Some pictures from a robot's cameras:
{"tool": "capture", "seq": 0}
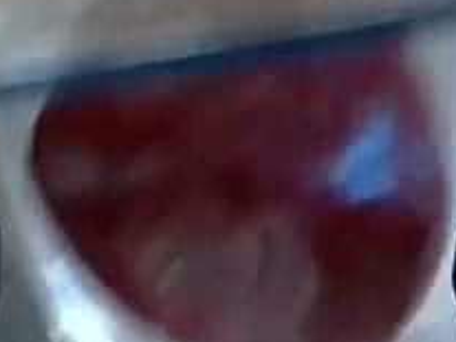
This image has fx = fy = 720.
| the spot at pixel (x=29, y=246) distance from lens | 19.4 cm. |
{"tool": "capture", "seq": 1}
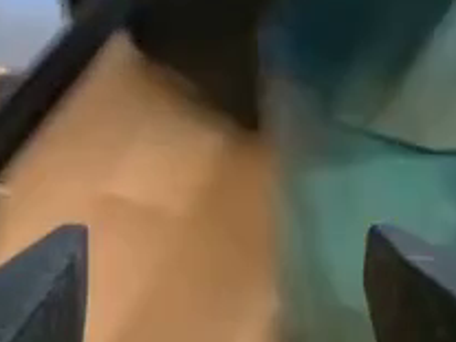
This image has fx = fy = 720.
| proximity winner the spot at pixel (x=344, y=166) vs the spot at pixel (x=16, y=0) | The spot at pixel (x=344, y=166). |
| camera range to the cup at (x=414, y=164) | 18.8 cm. |
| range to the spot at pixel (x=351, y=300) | 25.1 cm. |
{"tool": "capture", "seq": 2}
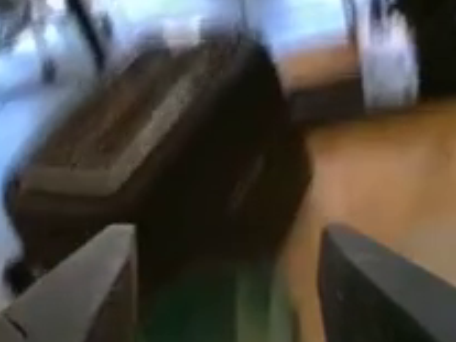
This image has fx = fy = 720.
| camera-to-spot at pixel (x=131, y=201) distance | 45.1 cm. |
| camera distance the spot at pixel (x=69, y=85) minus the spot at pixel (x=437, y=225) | 243.7 cm. |
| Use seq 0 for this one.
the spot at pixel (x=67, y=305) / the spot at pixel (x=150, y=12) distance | 9.6 cm. |
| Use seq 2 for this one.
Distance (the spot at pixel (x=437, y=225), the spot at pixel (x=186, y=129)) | 23.5 cm. |
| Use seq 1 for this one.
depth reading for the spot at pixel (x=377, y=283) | 10.5 cm. |
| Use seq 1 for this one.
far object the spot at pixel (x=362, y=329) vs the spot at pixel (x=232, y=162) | The spot at pixel (x=232, y=162). |
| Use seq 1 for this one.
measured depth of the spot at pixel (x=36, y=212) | 36.0 cm. |
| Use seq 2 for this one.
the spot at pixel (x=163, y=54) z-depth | 57.9 cm. |
